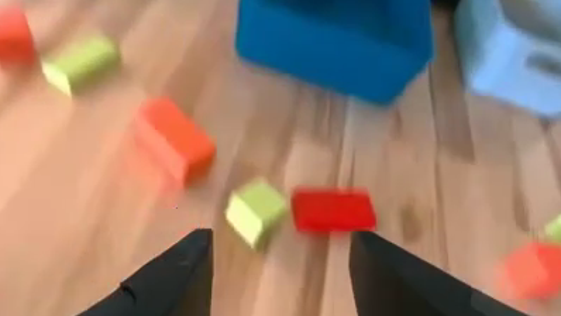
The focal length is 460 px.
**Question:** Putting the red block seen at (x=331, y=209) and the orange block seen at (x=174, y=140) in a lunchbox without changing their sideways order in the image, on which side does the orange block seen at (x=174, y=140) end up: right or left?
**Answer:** left

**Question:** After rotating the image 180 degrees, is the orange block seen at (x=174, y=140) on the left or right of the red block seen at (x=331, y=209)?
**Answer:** right

